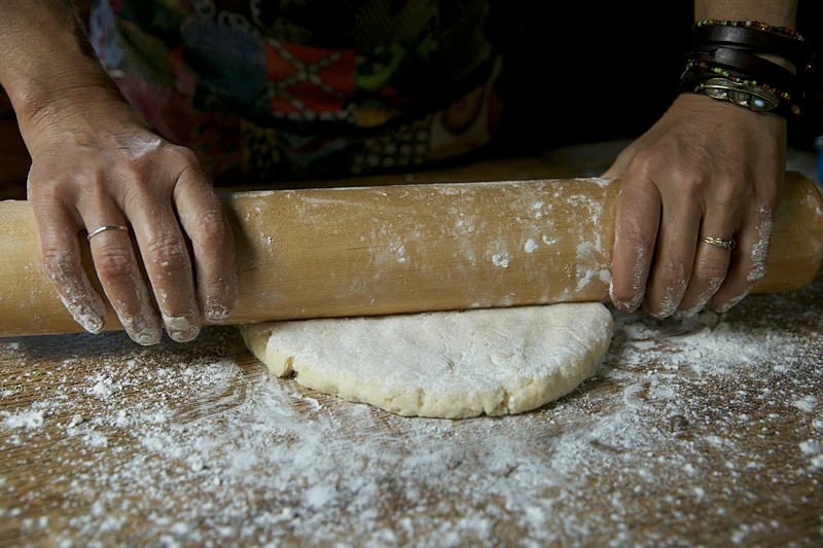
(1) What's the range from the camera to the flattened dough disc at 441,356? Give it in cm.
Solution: Close to 50.3 centimeters.
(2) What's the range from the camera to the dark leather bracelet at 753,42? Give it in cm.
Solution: Close to 52.9 centimeters.
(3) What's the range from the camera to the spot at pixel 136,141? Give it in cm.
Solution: Close to 48.9 centimeters.
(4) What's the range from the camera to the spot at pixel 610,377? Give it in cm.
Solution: Close to 51.9 centimeters.
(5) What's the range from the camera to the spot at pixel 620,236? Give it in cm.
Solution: Close to 51.6 centimeters.
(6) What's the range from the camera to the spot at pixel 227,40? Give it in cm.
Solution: Close to 65.1 centimeters.
